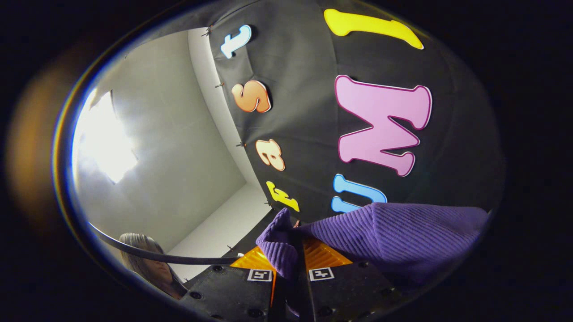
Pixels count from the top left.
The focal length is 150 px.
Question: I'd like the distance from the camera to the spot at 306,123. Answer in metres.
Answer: 0.509 metres

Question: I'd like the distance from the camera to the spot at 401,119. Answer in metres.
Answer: 0.269 metres

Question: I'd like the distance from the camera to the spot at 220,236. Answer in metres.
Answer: 1.720 metres

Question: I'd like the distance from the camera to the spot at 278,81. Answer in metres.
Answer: 0.456 metres

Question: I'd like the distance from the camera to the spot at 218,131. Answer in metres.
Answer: 1.900 metres

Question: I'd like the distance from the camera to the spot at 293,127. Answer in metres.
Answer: 0.570 metres

